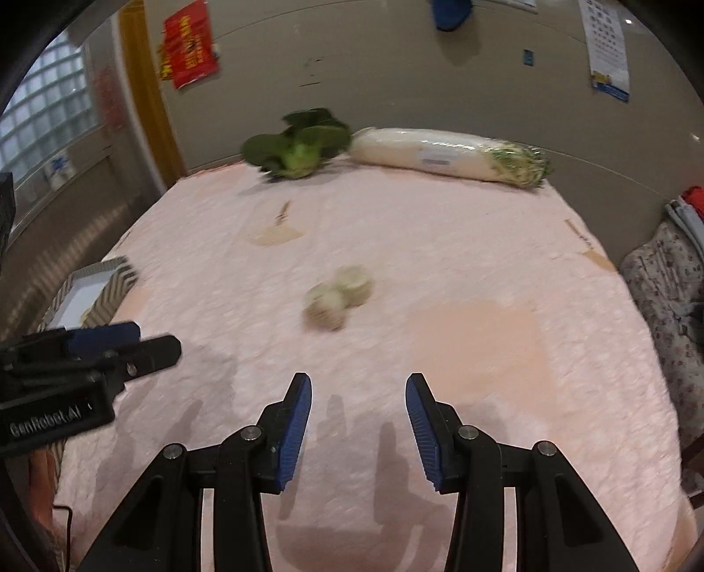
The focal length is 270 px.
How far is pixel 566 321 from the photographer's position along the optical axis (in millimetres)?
174

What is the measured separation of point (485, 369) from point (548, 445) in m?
0.105

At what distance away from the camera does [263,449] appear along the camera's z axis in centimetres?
6.9

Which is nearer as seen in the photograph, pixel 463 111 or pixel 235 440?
pixel 235 440

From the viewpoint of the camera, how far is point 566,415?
0.429 ft

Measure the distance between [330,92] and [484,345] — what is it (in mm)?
685

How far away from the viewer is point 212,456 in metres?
0.066

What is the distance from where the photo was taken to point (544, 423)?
0.132m

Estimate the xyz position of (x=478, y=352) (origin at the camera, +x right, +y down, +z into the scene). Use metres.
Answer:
(0.087, 0.028, 0.173)

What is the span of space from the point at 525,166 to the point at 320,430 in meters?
0.406

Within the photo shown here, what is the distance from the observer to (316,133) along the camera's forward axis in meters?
0.337

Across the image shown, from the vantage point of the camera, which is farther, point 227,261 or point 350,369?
point 227,261

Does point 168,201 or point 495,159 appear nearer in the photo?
point 495,159

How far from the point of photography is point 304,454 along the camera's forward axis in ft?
0.474

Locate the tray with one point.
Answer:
[99, 286]

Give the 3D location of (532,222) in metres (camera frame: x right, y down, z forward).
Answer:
(0.218, -0.110, 0.265)

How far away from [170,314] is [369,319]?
0.666ft

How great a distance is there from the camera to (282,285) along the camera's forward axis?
24.0cm

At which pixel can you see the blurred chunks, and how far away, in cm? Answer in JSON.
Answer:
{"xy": [339, 297], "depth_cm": 19.6}
